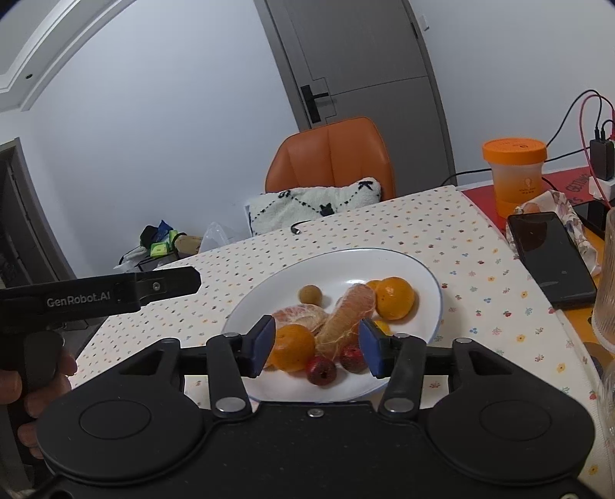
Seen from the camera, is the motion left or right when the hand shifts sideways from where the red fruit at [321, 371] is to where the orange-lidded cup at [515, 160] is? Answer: Right
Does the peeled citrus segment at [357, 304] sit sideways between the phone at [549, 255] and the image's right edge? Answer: No
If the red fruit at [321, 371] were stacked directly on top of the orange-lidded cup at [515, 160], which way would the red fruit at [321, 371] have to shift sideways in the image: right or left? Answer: Right
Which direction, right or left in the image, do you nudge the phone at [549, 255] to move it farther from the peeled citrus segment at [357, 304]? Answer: Right
